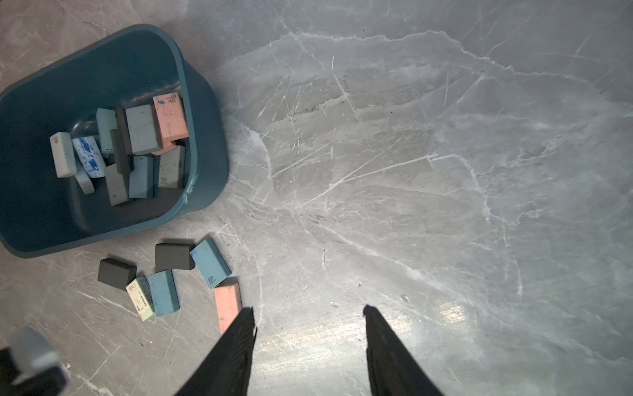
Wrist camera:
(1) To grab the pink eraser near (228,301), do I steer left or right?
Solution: The answer is left.
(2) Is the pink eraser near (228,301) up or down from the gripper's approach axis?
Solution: Shift down.
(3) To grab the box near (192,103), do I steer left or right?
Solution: The answer is left.
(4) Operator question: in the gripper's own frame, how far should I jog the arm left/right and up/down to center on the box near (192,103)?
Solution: The gripper should go 97mm left and 68mm up.
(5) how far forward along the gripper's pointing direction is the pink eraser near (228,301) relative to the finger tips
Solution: It's 96mm.
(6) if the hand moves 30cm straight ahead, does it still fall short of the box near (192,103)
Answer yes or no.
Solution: no
